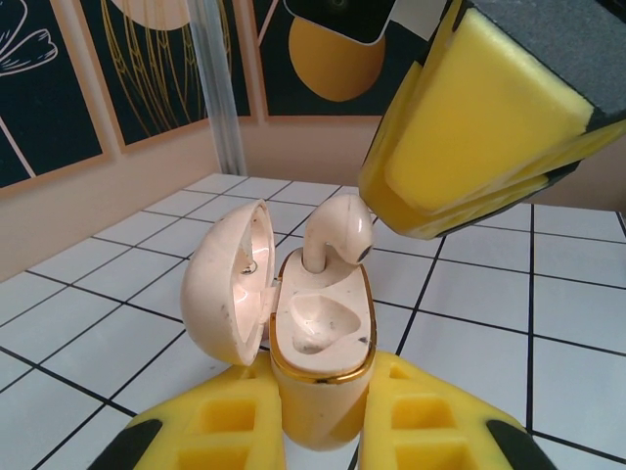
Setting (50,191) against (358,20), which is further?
(50,191)

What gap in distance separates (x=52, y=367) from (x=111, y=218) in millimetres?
324

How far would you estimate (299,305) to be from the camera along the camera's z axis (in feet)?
0.29

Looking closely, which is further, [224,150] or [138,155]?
[224,150]

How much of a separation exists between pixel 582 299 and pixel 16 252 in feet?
2.19

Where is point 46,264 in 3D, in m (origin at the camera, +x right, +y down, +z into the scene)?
(-0.364, 0.038, 0.526)

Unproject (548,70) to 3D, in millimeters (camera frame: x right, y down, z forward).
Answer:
(47, -33, 76)

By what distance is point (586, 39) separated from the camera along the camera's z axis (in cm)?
8.3

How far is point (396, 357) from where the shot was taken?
0.276 feet

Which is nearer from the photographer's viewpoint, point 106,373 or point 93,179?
point 106,373

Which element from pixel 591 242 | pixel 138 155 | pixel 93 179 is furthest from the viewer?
pixel 138 155

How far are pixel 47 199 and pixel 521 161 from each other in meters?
0.61

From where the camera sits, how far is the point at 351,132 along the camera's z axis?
706 mm

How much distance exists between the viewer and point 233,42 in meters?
0.74

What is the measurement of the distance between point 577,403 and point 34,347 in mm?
475

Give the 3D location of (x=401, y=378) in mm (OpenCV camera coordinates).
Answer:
(19, 29, 79)

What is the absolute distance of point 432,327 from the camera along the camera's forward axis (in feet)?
1.16

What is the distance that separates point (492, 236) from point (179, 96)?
58.8cm

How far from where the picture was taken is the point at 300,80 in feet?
2.33

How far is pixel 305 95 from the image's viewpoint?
0.72m

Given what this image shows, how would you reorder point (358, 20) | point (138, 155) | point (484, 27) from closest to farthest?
point (484, 27) → point (358, 20) → point (138, 155)

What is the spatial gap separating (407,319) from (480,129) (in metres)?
0.31

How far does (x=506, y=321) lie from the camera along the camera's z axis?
1.154 feet
